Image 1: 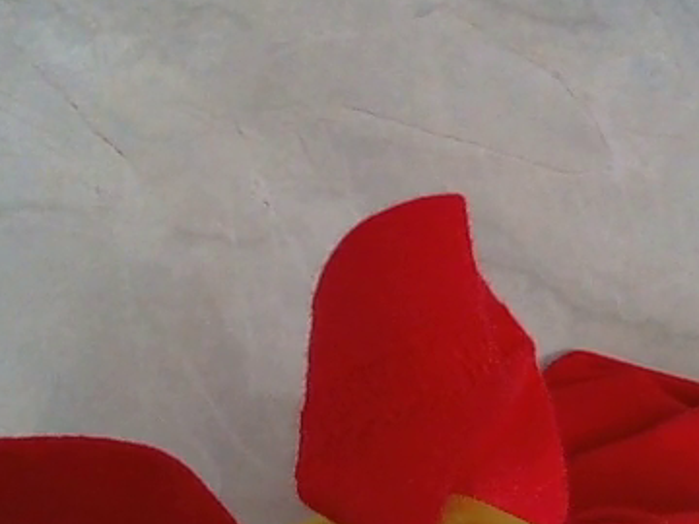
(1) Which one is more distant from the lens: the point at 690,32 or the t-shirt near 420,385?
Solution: the point at 690,32
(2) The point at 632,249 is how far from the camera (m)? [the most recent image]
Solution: 0.315 metres
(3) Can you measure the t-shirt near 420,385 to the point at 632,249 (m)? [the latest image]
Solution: 0.265 metres
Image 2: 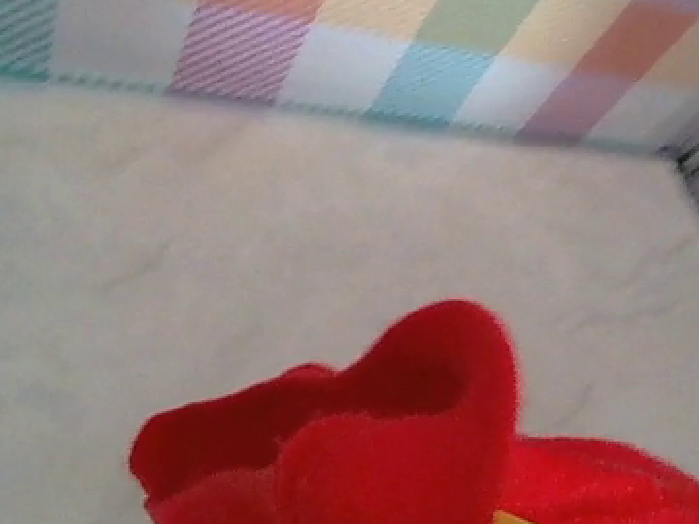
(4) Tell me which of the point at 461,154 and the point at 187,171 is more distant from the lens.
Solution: the point at 461,154
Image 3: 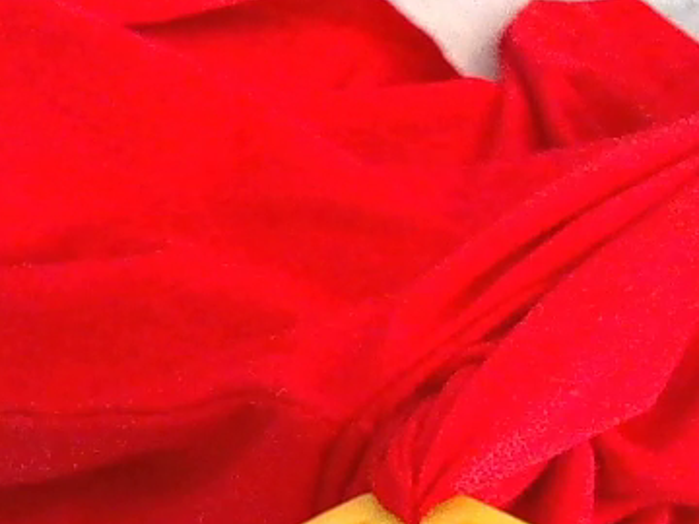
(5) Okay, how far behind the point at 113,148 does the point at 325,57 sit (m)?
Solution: 0.091 metres
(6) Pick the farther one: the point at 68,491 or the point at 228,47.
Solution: the point at 228,47
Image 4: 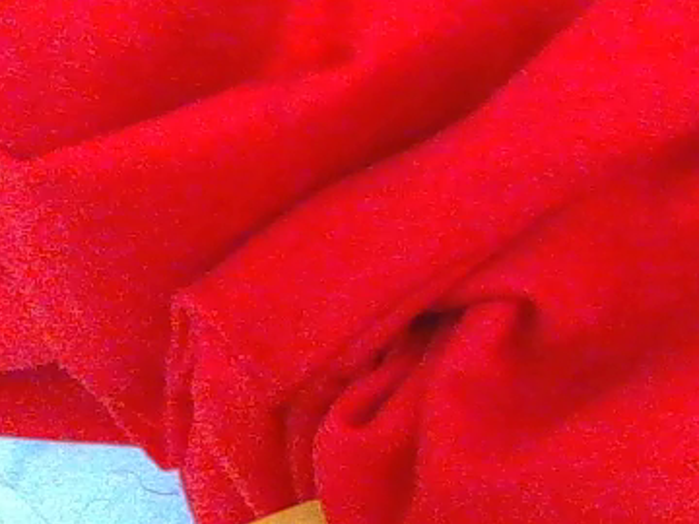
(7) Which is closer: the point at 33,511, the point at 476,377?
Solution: the point at 476,377
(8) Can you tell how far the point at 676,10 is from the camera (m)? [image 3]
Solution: 0.511 metres
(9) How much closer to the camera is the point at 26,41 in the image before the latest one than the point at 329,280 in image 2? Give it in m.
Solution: 0.350 metres
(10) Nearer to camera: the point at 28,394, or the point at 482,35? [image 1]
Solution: the point at 28,394
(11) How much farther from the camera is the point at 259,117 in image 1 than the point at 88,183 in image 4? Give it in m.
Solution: 0.178 metres
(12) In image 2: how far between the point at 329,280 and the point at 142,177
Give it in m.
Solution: 0.148 metres
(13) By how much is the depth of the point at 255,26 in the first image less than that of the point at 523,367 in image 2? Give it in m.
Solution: 0.315 metres
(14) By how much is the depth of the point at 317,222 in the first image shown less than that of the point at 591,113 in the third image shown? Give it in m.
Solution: 0.070 metres
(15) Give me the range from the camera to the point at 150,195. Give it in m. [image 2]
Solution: 0.533 metres
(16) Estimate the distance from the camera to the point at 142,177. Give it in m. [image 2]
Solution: 0.538 metres
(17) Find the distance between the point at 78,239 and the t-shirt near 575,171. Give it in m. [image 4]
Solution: 0.062 metres
